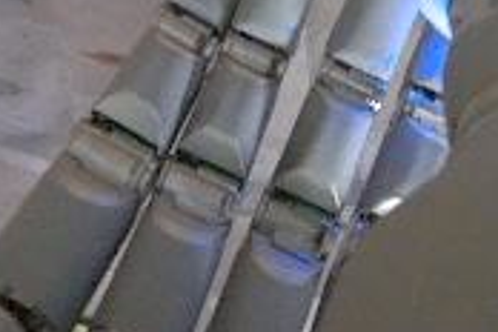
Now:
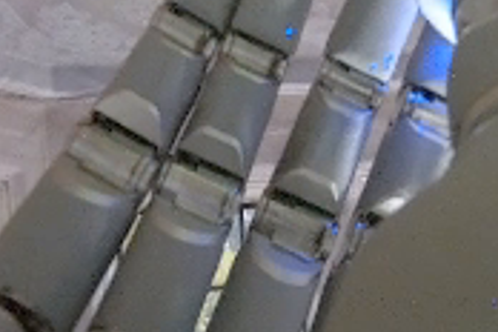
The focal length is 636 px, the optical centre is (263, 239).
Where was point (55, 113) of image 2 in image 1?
hidden
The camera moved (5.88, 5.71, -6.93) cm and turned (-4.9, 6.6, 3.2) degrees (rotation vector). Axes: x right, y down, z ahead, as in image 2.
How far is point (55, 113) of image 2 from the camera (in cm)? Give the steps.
In image 1: hidden, so can't triangulate
Depth by eye ≈ 55.1 cm
